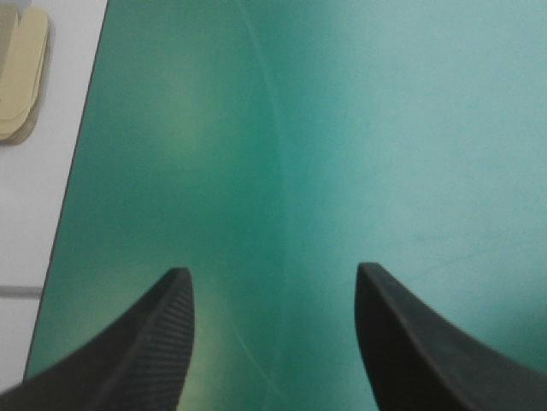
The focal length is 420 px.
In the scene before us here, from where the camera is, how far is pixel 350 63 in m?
0.376

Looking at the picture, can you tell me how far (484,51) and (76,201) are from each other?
0.374 metres

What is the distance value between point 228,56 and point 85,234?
0.203 m

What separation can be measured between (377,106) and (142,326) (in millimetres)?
314

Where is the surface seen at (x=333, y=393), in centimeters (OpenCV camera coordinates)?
(4.5, 14.9, 30.4)

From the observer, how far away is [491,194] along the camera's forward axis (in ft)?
1.079

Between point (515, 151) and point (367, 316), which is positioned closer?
point (367, 316)

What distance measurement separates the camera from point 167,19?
1.362 feet

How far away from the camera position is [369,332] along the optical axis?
10.5 cm

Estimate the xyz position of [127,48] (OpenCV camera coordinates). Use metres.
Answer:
(-0.137, -0.131, 0.411)

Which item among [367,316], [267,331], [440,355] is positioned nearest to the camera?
[440,355]

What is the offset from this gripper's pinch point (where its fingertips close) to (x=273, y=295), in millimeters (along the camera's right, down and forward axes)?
(1, 55, 207)

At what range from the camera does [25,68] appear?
1.288ft

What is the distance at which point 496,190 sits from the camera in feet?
1.080

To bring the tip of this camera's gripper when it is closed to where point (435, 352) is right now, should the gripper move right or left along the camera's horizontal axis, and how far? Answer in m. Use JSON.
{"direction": "right", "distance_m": 0.027}

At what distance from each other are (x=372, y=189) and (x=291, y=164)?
0.226ft

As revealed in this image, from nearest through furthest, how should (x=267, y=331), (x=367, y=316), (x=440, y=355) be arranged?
(x=440, y=355), (x=367, y=316), (x=267, y=331)

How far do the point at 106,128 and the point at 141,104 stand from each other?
3.9cm

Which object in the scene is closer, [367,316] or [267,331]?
[367,316]

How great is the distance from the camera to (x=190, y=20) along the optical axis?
41.2cm

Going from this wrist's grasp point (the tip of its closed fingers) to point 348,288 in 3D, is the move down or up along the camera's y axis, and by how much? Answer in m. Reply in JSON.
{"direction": "down", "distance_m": 0.047}

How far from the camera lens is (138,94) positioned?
1.294 feet

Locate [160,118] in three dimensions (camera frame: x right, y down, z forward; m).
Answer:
(-0.100, -0.060, 0.384)

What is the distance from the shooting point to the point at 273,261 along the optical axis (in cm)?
33.5

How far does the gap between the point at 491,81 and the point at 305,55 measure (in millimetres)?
158

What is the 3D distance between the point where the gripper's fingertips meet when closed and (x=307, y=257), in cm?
21.6

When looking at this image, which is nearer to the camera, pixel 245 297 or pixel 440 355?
pixel 440 355
